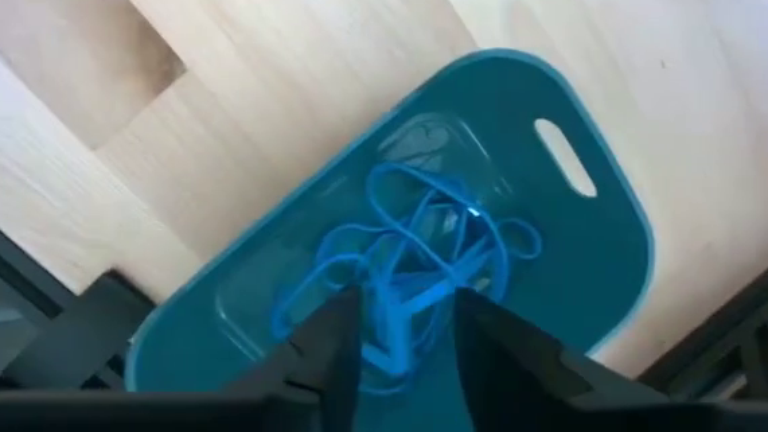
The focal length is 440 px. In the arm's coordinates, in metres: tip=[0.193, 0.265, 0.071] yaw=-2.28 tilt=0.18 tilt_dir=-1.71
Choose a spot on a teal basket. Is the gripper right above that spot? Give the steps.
Teal basket: pixel (459, 129)
Where the gripper would land: (369, 227)
Gap right in the picture: about 0.038 m
Gap up in the picture: about 0.038 m
Picture right, in the arm's axes = (cos(yaw), sin(yaw)) = (cos(-2.28), sin(-2.28)) = (-0.651, -0.759)
Picture up, in the arm's axes = (-sin(yaw), cos(yaw)) = (0.759, -0.651)
Move = gap right * picture right + gap up * picture up = 0.038 * (-0.651, -0.759) + 0.038 * (0.759, -0.651) = (0.004, -0.054) m
Target = tip + move = (0.193, 0.265) + (0.004, -0.054) = (0.197, 0.211) m
Length of the move = sqrt(0.004^2 + (-0.054)^2) = 0.054 m
Lined up (within 0.02 m)? 0.054 >= 0.02, so no
